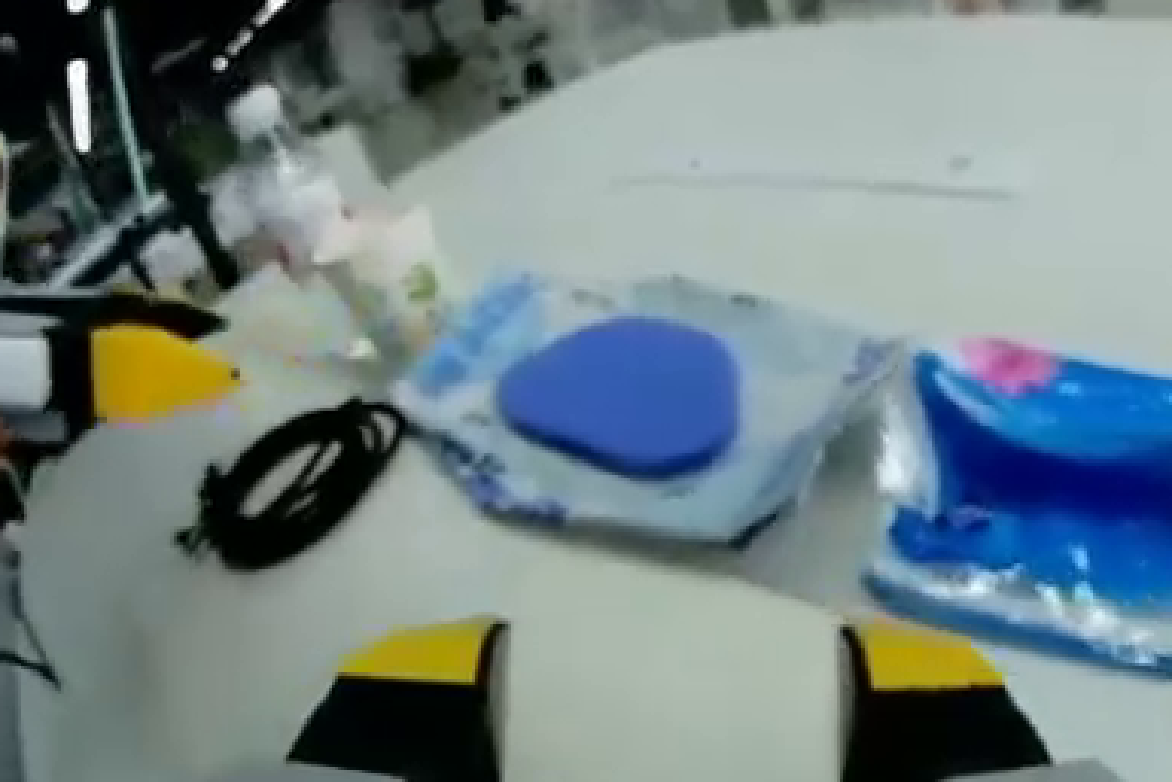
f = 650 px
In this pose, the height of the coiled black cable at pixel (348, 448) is 0.6 inches.
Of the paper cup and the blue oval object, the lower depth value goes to the blue oval object.
